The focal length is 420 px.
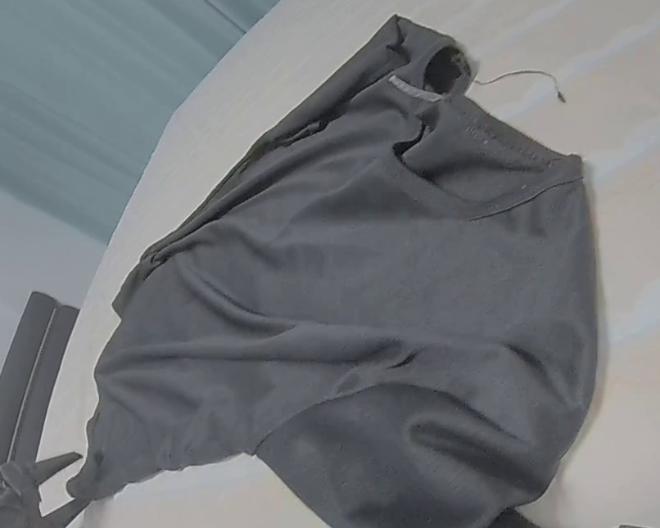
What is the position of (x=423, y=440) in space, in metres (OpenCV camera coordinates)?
(0.035, 0.068, 0.153)

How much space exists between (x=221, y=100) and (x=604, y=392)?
951 mm

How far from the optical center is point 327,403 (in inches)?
8.20

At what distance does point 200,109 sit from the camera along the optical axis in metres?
1.086

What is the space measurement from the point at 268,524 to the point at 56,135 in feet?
8.001

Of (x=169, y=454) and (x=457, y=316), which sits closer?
(x=457, y=316)

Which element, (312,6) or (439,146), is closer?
(439,146)

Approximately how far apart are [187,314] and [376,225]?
0.235m

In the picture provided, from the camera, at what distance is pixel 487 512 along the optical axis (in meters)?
0.119

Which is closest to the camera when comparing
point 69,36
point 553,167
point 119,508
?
point 553,167

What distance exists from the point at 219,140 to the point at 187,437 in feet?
1.724

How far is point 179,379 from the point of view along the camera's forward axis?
358mm

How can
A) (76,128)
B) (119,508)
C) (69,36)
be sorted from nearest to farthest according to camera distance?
(119,508) → (69,36) → (76,128)

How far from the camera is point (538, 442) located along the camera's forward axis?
123 mm

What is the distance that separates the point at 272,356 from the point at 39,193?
269.9 cm

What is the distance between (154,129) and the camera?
6.756 ft

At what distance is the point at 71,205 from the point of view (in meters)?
2.422

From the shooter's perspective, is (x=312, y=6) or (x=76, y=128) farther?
(x=76, y=128)

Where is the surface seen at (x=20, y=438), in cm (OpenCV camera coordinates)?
(-161.4, 80.9, 183.8)

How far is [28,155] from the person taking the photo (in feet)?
6.936

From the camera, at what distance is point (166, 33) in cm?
167.3

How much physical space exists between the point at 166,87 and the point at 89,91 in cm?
39.1

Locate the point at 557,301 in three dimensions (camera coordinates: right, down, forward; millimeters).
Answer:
(85, 13, 145)
